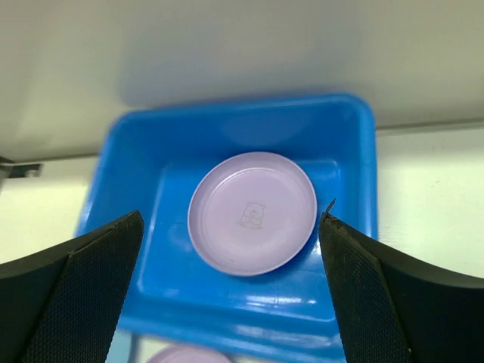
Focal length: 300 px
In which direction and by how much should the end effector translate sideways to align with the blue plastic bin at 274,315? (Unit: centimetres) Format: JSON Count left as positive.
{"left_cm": -5.1}

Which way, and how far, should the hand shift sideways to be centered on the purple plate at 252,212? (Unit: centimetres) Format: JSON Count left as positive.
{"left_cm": -2.2}

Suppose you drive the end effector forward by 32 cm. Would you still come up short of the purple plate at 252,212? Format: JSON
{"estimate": false}

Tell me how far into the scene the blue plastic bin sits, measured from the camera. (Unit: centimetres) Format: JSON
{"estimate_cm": 40.2}

